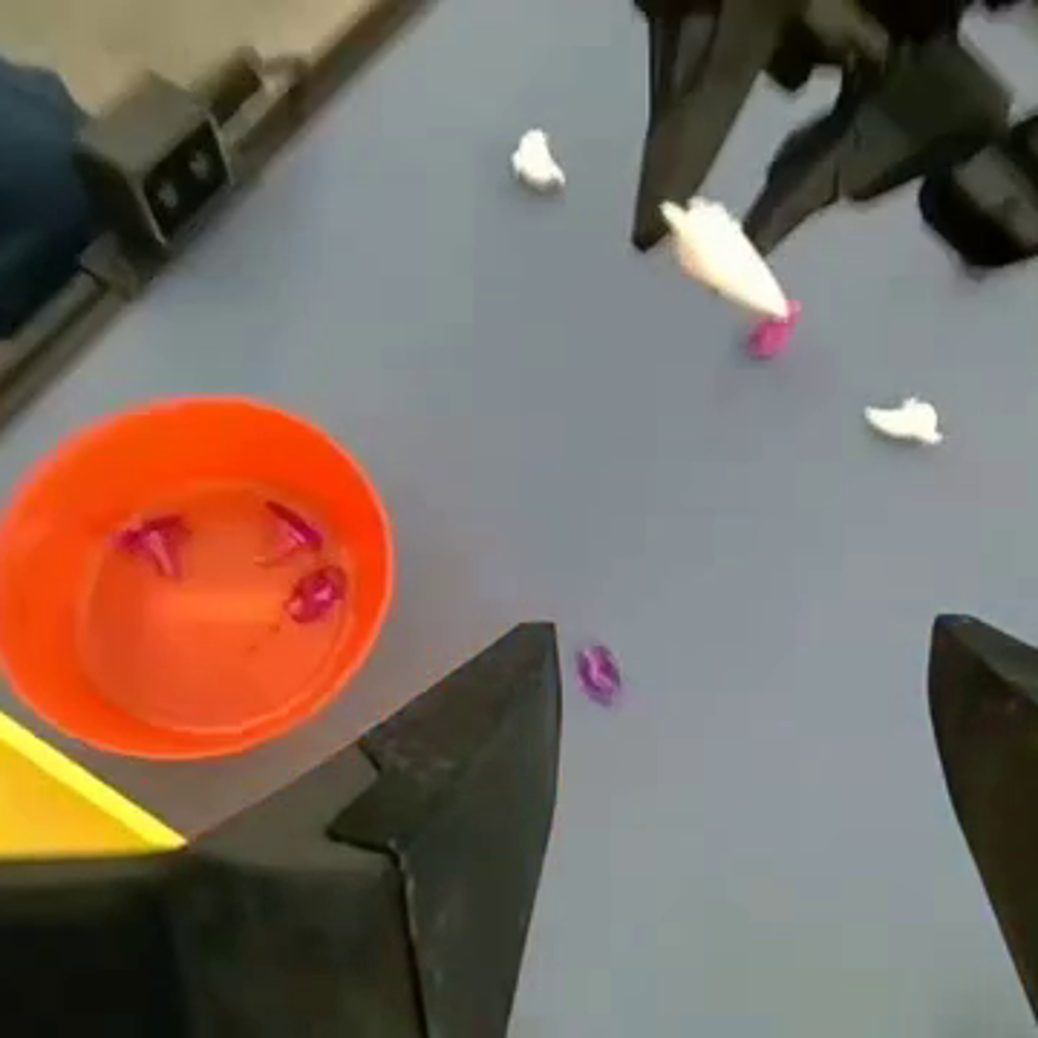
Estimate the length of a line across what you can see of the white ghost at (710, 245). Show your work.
Real size ≈ 3.0 cm
Opposite edges: (682, 207), (760, 315)
Size in the image = √((760 − 682)² + (315 − 207)²) = 133 px
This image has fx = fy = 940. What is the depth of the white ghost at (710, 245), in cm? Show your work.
Distance = focal length × real size ÷ size in the image = 940 × 3.0 ÷ 133 = 21.2 cm
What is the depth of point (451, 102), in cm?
43.6
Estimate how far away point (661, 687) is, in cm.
36.0
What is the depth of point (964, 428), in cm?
44.0
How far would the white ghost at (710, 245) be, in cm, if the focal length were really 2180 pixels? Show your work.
Distance = focal length × real size ÷ size in the image = 2180 × 3.0 ÷ 133 = 49.2 cm
